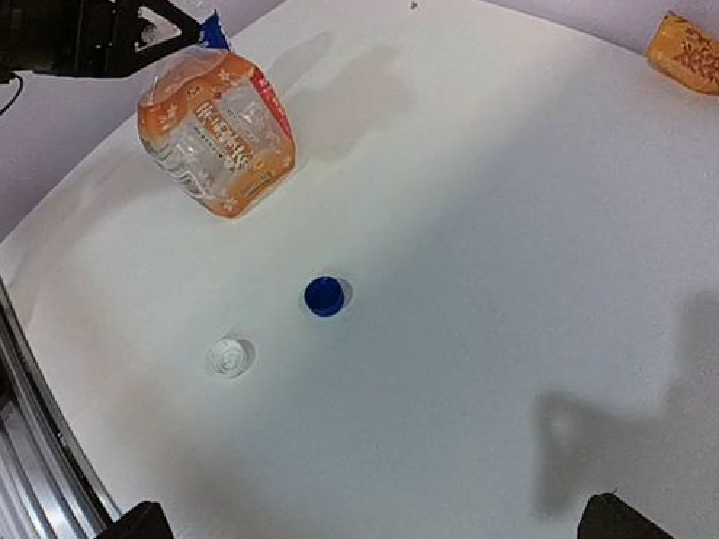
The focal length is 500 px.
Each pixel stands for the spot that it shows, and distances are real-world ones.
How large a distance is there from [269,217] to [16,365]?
324 mm

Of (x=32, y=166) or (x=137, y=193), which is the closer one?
(x=137, y=193)

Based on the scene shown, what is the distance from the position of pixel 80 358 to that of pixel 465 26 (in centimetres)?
58.0

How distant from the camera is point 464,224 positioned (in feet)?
1.33

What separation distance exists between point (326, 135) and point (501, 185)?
0.19 metres

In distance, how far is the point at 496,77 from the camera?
1.639 feet

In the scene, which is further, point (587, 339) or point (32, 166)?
point (32, 166)

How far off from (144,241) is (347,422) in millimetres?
293

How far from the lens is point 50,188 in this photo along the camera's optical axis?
645 mm

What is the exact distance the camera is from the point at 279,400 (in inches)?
14.15

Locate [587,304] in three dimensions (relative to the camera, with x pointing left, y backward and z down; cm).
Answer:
(-17.1, -34.4, 2.6)

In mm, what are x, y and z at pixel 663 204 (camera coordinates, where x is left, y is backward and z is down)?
(-263, -373, -58)

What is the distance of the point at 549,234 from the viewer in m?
0.38

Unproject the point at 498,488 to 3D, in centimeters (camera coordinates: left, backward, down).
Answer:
(-9.0, -29.2, 14.2)

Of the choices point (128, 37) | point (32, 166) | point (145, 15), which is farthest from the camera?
point (32, 166)

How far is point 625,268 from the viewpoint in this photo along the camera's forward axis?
0.35m

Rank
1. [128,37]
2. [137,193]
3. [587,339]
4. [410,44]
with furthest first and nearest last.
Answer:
[410,44]
[137,193]
[587,339]
[128,37]

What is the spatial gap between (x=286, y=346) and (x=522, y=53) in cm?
41.7

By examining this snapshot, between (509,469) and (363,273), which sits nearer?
(509,469)

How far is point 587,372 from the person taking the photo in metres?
0.32

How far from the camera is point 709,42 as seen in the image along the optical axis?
0.39 meters

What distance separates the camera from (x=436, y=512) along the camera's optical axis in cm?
29.3

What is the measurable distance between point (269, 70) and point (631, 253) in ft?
1.58
